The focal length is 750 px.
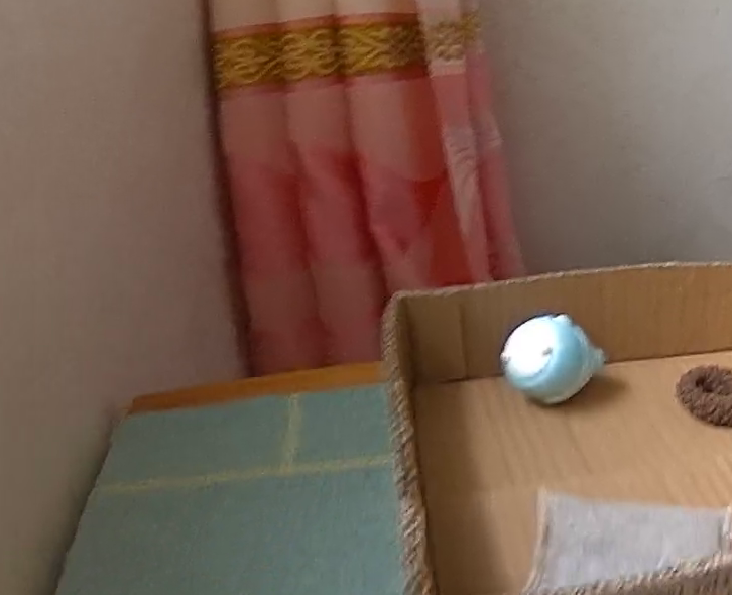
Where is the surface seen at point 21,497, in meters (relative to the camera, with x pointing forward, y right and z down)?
(0.344, -0.178, 0.090)

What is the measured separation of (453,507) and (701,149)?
108.6 cm

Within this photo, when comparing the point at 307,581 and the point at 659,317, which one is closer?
the point at 307,581

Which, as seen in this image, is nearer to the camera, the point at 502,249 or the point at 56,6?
the point at 56,6

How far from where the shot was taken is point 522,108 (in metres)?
1.19

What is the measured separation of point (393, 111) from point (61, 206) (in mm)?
453

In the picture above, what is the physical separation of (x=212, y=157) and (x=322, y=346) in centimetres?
25.4

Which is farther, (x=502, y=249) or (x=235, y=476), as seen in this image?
(x=502, y=249)

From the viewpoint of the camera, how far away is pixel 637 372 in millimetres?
424

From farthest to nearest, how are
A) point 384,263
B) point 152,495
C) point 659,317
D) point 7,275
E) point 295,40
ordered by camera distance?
point 384,263, point 295,40, point 659,317, point 152,495, point 7,275

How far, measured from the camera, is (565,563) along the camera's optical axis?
26.7 centimetres

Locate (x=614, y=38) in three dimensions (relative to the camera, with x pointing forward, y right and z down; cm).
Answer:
(114.4, 38.3, -44.1)

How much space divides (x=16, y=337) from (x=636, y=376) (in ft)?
1.15

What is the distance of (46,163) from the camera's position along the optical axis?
0.42m

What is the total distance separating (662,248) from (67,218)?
1095mm

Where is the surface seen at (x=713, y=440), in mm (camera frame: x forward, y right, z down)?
(353, 178, 70)

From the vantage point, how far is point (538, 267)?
129.1 cm

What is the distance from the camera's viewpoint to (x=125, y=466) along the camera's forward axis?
42.6 cm

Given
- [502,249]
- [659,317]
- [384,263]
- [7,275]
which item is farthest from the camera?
[502,249]

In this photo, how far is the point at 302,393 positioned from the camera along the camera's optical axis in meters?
0.47

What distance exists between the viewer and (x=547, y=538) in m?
0.28

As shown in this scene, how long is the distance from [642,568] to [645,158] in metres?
1.09

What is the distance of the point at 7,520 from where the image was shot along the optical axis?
1.072 ft
